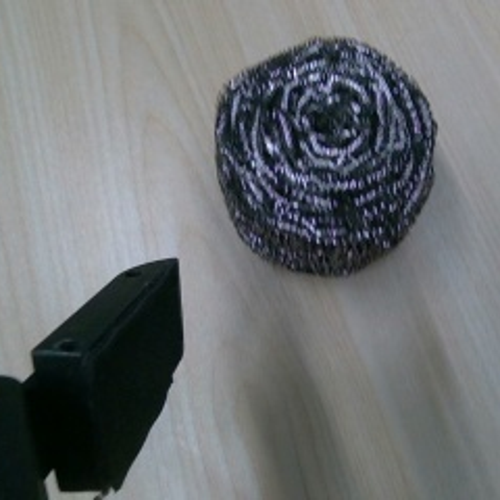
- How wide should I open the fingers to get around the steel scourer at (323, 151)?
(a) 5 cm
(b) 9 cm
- (a) 5 cm
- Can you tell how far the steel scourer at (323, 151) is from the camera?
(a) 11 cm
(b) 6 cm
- (a) 11 cm
